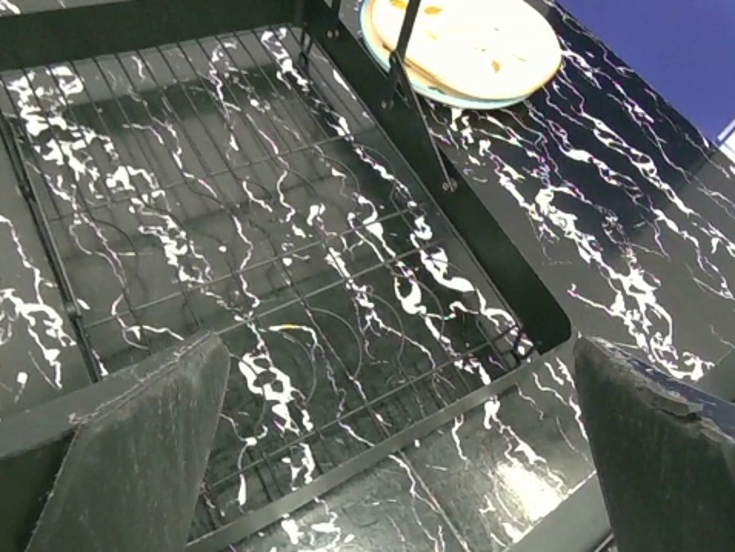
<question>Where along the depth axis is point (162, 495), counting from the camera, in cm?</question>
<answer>Approximately 11.3 centimeters.</answer>
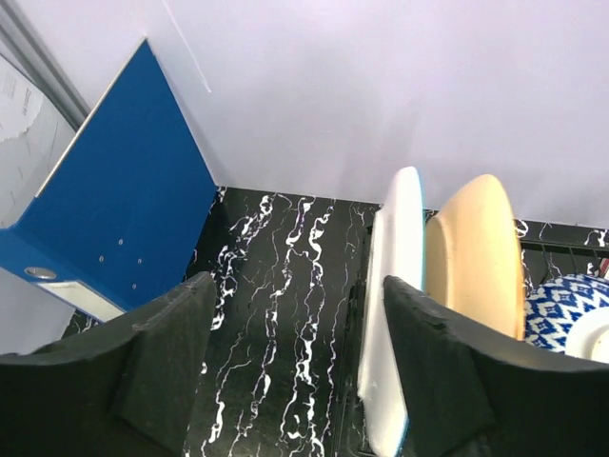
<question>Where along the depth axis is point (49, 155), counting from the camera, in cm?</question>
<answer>Approximately 50.1 centimeters.</answer>
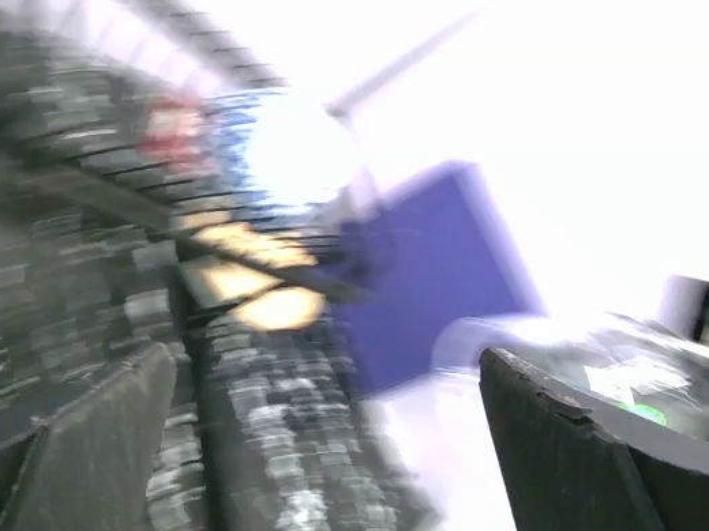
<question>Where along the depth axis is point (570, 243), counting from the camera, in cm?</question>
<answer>Approximately 81.3 centimeters.</answer>
